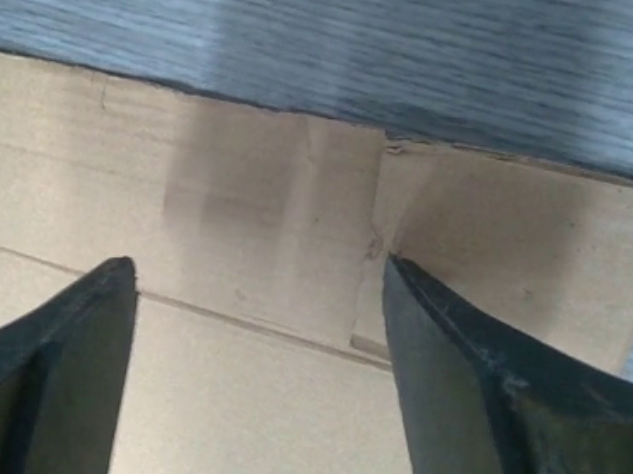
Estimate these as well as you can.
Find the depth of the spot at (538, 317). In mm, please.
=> Maybe 151 mm.
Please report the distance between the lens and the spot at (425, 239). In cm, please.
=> 15.0 cm from the camera.
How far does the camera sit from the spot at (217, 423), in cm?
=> Somewhere near 19.6 cm.
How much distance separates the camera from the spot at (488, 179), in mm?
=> Depth: 140 mm.
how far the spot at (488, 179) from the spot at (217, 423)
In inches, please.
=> I'd say 4.2 in.
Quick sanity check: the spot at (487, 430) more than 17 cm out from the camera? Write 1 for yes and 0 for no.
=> 0
